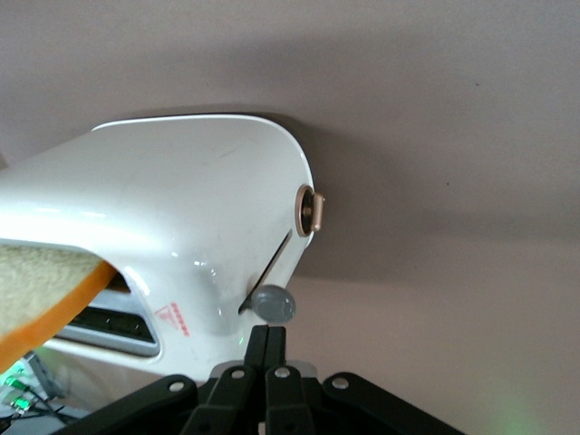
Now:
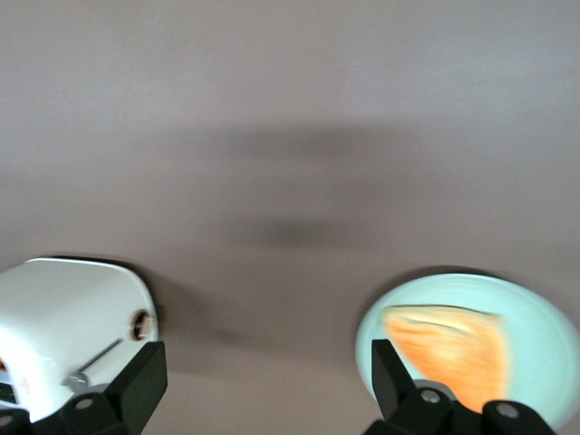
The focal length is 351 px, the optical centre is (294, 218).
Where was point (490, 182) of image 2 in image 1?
out of view
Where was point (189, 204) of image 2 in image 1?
out of view
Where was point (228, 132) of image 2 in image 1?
out of view
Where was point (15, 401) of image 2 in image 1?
[153, 340]
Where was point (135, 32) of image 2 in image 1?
out of view
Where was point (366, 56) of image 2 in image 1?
out of view
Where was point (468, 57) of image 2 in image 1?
out of view
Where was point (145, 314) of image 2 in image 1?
[309, 193]
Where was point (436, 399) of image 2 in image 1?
on the gripper
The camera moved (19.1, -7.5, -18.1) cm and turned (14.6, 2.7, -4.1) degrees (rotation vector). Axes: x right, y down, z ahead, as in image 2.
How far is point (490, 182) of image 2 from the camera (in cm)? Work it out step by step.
In image 1: out of view, so can't triangulate
Estimated depth: about 32.1 cm
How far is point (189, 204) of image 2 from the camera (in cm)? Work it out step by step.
In image 1: out of view, so can't triangulate
Estimated depth: about 42.2 cm
